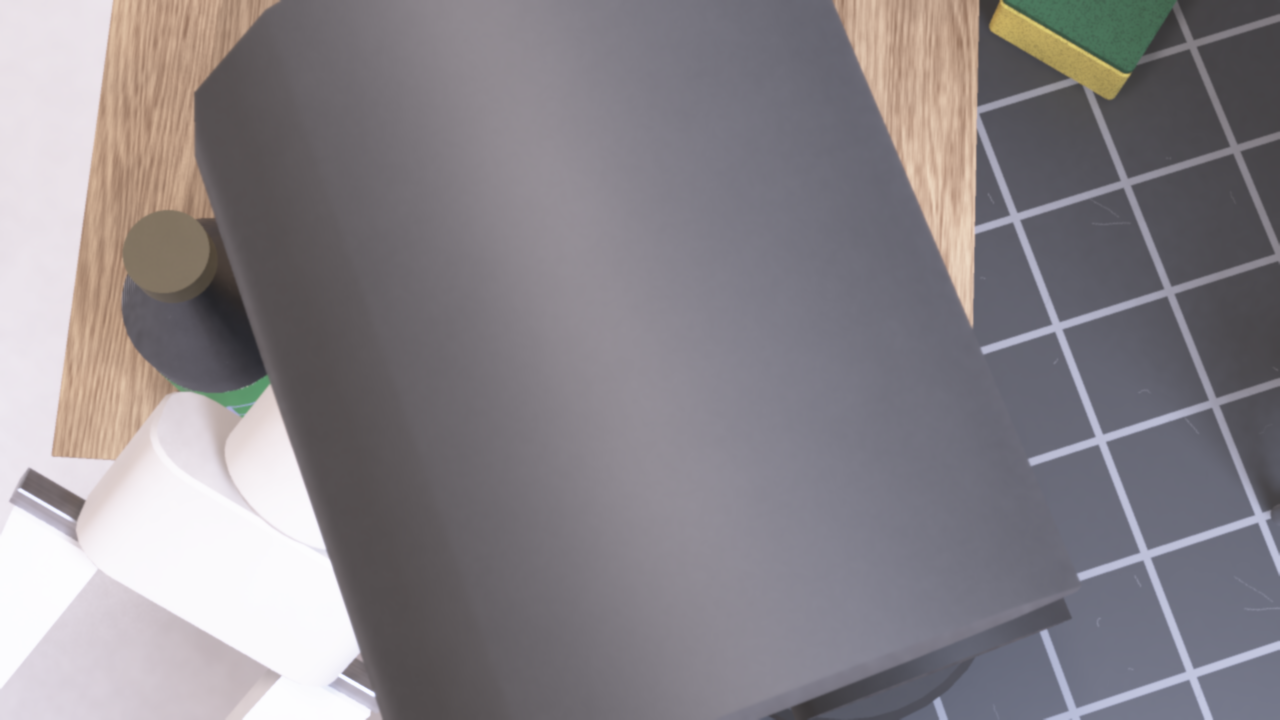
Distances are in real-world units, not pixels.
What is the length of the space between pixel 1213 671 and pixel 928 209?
24.1 cm

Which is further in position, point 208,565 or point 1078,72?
point 1078,72

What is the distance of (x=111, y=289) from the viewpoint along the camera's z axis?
33.52 inches

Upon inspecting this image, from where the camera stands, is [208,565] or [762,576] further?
[208,565]

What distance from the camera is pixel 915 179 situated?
864 millimetres

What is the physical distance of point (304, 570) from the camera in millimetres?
525

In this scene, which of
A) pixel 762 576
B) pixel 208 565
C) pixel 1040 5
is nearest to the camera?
pixel 762 576

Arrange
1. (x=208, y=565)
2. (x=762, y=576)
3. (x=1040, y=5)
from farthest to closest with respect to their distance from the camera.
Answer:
1. (x=1040, y=5)
2. (x=208, y=565)
3. (x=762, y=576)

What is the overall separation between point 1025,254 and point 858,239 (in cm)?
62.3

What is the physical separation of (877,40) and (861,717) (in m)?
0.319

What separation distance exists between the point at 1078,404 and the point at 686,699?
64.3cm

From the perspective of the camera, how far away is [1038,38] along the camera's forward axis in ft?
2.825

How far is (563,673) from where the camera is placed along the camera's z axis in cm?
23.6

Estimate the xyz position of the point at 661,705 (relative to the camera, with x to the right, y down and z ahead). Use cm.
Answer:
(0.3, 4.3, 23.0)

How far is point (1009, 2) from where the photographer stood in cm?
84.7

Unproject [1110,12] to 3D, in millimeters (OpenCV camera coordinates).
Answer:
(213, -158, 845)

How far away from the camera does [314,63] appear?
0.257m

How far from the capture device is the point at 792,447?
0.776 feet

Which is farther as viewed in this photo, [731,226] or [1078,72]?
[1078,72]

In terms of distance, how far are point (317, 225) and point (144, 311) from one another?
43.9 cm

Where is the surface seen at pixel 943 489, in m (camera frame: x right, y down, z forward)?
(0.040, 0.017, 0.244)

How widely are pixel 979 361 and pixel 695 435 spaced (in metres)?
0.052

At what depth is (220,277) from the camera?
665 mm
